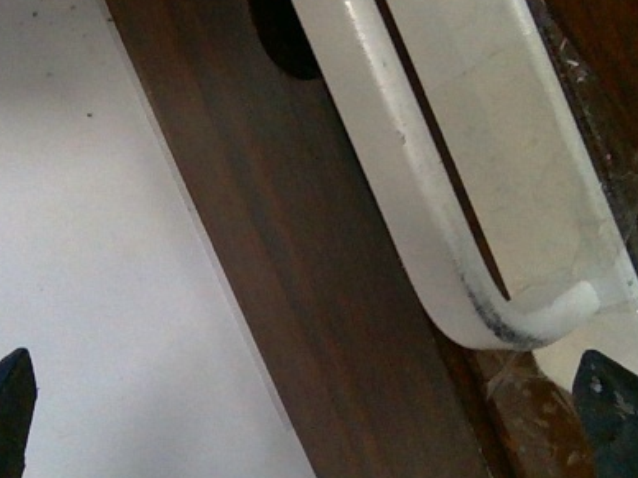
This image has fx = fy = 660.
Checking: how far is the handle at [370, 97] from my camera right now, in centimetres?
Around 11.6 centimetres.
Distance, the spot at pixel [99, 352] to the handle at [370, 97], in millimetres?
roughly 172 millimetres
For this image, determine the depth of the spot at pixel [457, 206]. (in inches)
The camera is 4.7 inches from the spot at pixel [457, 206].
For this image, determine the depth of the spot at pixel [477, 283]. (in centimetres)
About 12.0 centimetres from the camera.
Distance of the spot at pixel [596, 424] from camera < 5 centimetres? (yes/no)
no
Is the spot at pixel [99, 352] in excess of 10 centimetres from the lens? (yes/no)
yes
